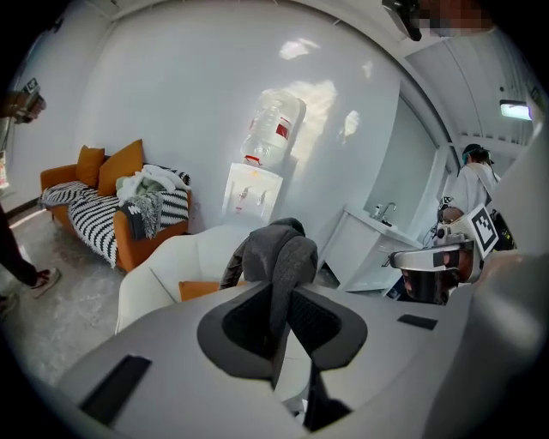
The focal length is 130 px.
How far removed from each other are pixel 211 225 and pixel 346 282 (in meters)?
1.257

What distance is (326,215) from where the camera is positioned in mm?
1186

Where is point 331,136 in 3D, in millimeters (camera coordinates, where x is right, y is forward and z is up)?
(459, 914, 685)

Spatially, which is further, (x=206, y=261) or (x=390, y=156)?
(x=390, y=156)

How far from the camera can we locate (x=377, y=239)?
78.1 centimetres

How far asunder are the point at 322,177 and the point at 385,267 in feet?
3.390

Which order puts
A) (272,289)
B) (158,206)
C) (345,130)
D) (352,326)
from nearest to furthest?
(352,326), (272,289), (158,206), (345,130)

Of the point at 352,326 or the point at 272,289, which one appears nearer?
the point at 352,326

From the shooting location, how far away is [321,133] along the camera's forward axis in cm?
89.8

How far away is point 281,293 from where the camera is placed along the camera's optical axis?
9.9cm

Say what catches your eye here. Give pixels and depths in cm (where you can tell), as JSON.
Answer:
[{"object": "orange sofa", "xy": [129, 250]}, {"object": "backpack", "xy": [276, 253], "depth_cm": 11.3}, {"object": "water dispenser", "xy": [258, 171]}]

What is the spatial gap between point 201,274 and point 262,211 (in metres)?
0.481

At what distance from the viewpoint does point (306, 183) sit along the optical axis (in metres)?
1.046

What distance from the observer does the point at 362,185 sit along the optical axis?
3.654ft

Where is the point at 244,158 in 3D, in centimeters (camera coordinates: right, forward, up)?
(-18.7, 73.1, 37.3)

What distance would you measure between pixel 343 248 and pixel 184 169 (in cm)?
151.0

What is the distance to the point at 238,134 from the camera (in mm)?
835

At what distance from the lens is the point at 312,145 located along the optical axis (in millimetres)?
931
